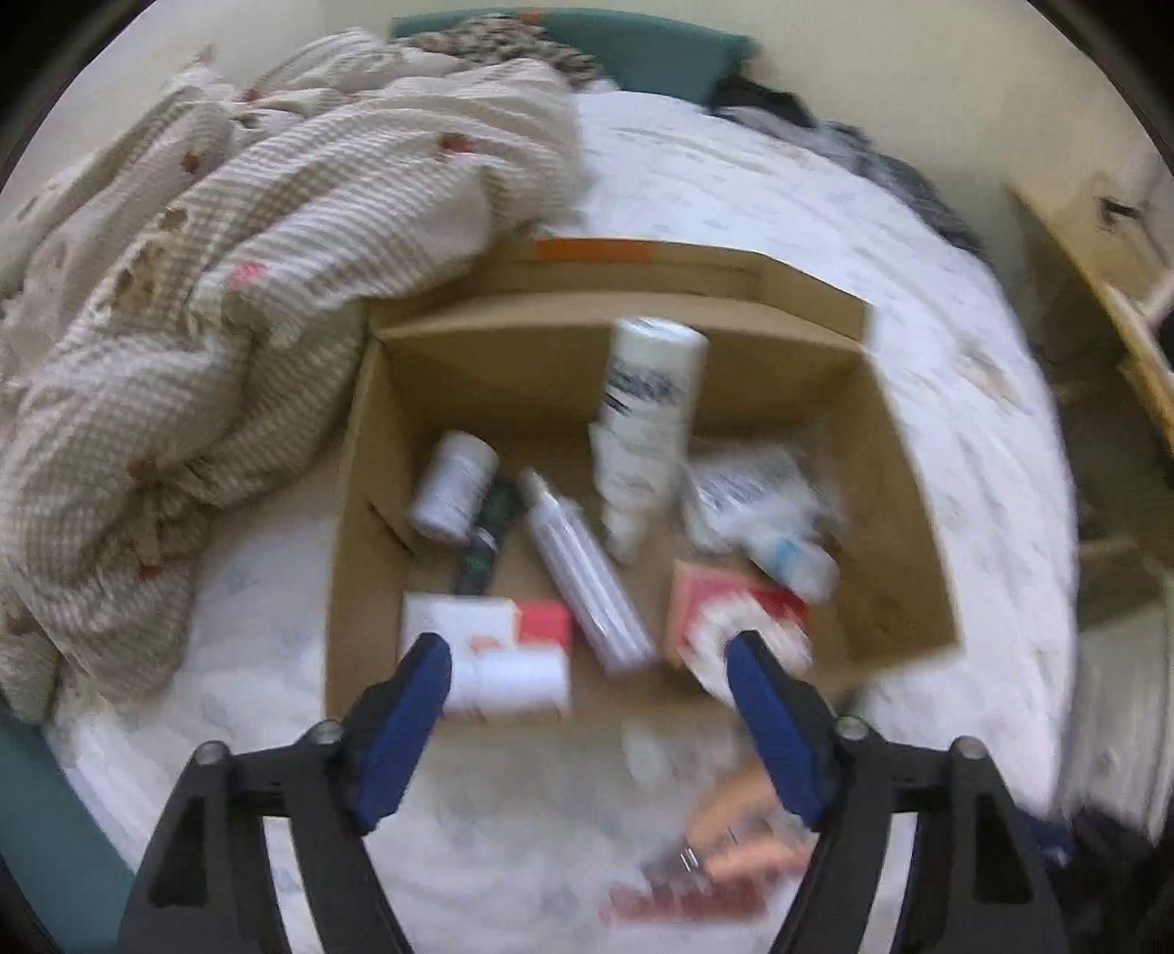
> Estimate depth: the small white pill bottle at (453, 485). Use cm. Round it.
Depth: 24 cm.
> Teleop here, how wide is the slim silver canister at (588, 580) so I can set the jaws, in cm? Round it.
Roughly 3 cm.
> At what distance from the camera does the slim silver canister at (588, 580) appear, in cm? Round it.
The slim silver canister at (588, 580) sits about 23 cm away.
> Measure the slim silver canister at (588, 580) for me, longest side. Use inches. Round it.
5 in end to end.
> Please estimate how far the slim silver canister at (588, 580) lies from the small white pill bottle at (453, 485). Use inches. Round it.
Approximately 4 in.
